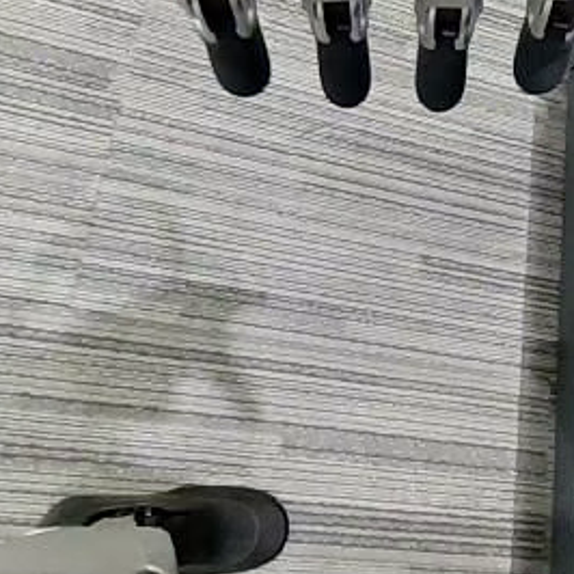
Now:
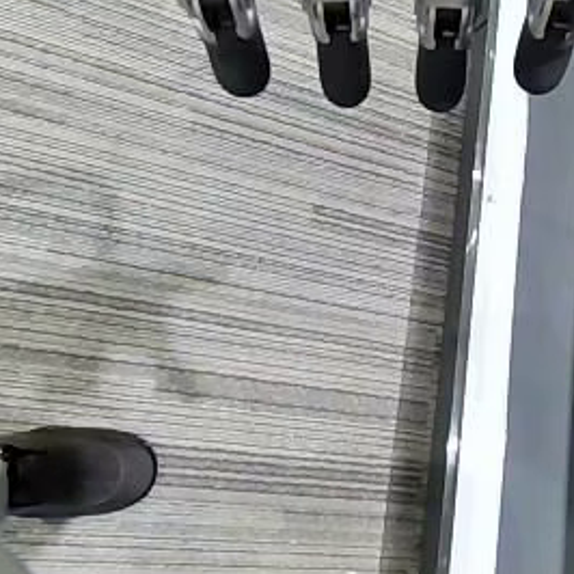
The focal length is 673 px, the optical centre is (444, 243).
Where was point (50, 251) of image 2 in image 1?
[182, 315]
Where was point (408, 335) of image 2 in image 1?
[522, 383]
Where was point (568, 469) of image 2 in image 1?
out of view
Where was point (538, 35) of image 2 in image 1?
on the gripper
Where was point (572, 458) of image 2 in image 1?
out of view
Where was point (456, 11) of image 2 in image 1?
on the gripper
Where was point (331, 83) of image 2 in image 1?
on the gripper
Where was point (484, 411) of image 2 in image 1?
out of view
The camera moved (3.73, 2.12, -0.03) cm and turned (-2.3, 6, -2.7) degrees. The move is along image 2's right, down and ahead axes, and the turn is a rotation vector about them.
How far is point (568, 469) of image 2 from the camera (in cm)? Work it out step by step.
Same point in image 1: out of view, so can't triangulate
Estimated depth ≈ 57.6 cm
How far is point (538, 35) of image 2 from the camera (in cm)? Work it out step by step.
Same point in image 1: it moves with the camera, so can't triangulate
Estimated depth ≈ 14.1 cm
